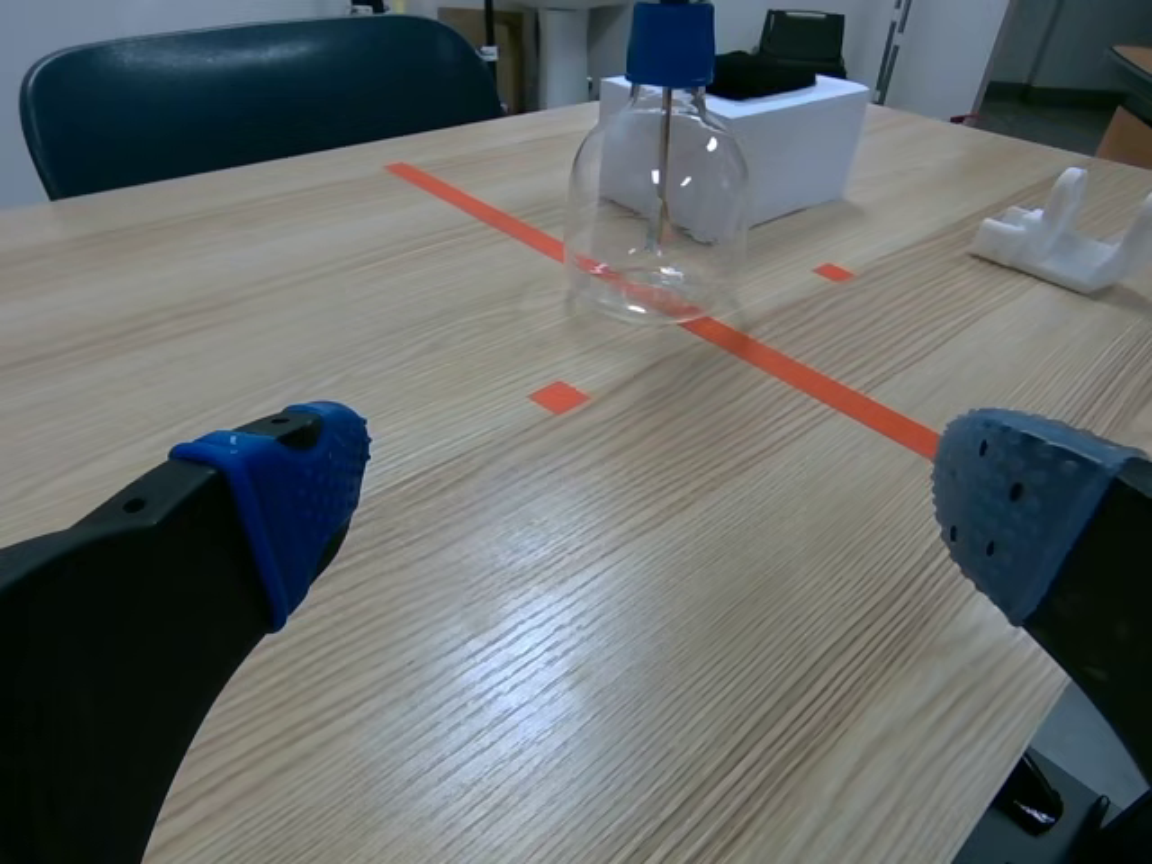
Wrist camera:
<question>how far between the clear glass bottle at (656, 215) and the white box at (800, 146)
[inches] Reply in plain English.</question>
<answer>The distance is about 7.7 inches.</answer>
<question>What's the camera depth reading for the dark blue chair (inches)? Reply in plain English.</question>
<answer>I'd say 22.3 inches.</answer>
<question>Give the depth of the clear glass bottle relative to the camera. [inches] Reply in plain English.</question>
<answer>Somewhere near 13.1 inches.</answer>
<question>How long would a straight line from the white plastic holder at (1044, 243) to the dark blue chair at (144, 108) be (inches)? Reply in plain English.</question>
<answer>I'd say 26.3 inches.</answer>
